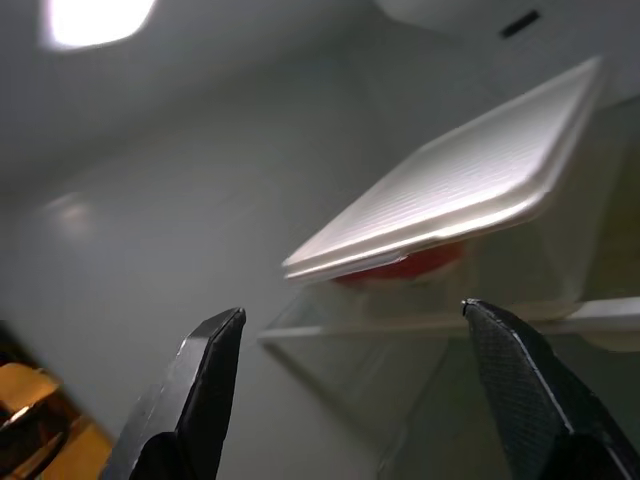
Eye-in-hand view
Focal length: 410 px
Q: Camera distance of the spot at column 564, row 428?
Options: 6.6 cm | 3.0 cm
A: 6.6 cm
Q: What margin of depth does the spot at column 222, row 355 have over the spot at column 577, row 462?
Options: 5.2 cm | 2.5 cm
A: 2.5 cm
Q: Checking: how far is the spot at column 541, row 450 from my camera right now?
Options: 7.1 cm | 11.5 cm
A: 7.1 cm
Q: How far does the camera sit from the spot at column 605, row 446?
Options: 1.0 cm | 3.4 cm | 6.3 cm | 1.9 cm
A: 6.3 cm
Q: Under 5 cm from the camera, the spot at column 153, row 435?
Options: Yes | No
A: No
